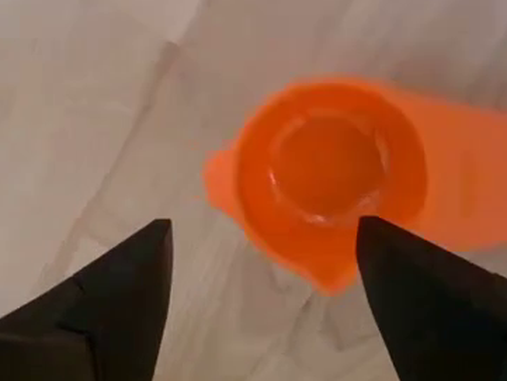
[request] Identify whether the orange measuring cup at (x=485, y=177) is left or right of the gripper in the image.
[reply] right
[request] Vertically, in the tool's frame, how far is it from the tool tip's line to the orange measuring cup?
[reply] 0.009 m up
